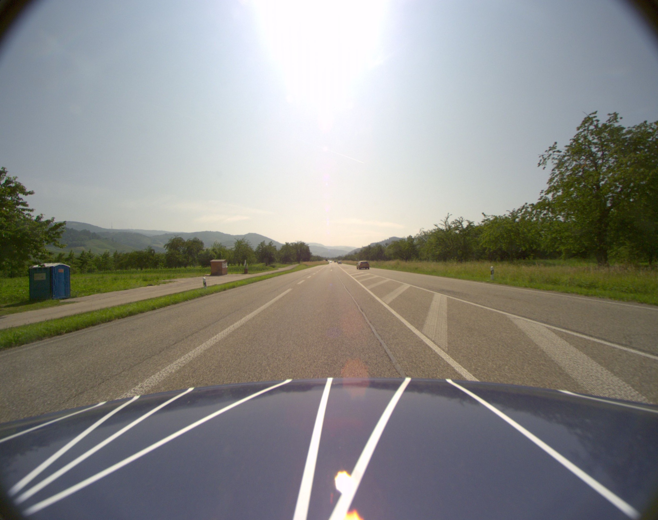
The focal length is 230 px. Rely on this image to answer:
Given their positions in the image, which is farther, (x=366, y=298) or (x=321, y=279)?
(x=321, y=279)

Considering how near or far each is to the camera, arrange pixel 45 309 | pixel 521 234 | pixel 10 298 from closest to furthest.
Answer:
pixel 45 309
pixel 10 298
pixel 521 234

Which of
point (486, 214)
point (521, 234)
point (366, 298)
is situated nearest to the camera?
point (366, 298)

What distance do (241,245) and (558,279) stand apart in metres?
72.0

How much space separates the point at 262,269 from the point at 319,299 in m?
44.3

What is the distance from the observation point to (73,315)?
10.4 metres

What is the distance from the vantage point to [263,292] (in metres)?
12.9

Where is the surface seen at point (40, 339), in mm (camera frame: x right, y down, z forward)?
(-6515, 1722, 5195)

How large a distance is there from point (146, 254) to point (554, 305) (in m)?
83.7

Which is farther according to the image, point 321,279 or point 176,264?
point 176,264

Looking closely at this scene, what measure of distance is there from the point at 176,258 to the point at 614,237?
80.0 m

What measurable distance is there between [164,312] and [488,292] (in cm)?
1352

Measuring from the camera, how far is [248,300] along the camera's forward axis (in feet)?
34.4

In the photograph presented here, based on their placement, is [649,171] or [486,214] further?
[486,214]

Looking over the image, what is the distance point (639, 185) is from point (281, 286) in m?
21.9

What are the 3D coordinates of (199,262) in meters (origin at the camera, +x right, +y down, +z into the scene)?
(-44.47, -0.11, 78.43)

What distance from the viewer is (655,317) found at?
233 inches

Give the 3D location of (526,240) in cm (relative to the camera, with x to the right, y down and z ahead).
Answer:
(1982, -228, 2339)

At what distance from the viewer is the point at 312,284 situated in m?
16.1

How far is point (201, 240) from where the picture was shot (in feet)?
261

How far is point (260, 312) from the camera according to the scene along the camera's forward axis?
775 centimetres

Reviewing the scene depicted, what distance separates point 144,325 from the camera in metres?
6.65

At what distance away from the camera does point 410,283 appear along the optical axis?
14796mm
